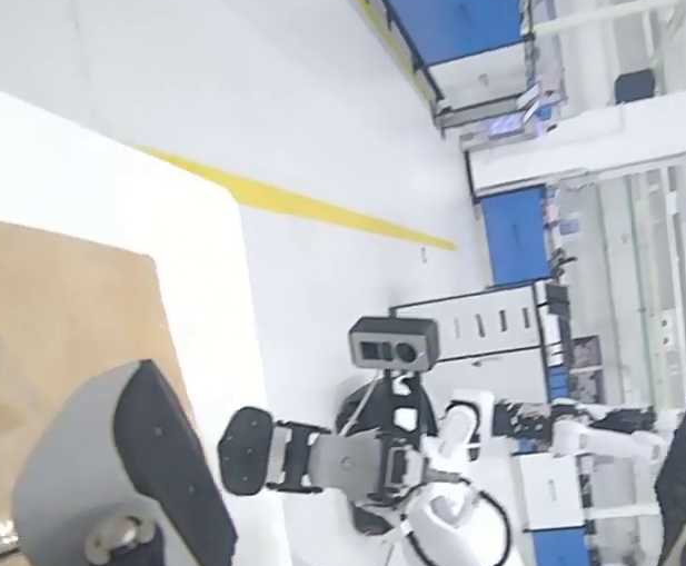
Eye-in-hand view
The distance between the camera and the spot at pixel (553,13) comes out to 17.6 feet.
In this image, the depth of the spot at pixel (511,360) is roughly 9.5 feet.
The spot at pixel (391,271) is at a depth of 11.0 feet.
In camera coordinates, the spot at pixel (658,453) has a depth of 5.8 feet.
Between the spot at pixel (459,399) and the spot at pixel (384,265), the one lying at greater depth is the spot at pixel (384,265).
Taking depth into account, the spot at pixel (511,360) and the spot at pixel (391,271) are 3.1 feet apart.
